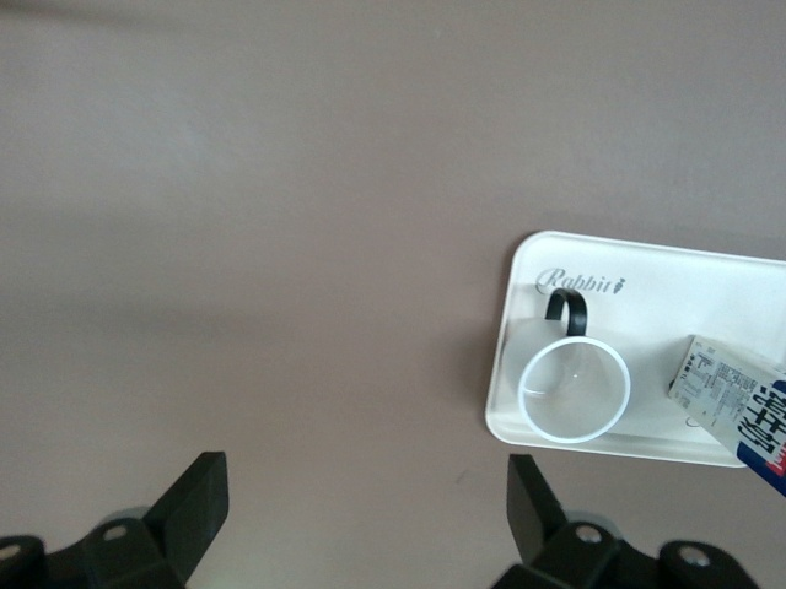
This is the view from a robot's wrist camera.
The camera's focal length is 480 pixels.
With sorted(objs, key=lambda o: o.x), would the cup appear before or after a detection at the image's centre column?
After.
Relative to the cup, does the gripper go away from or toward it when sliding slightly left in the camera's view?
Away from.
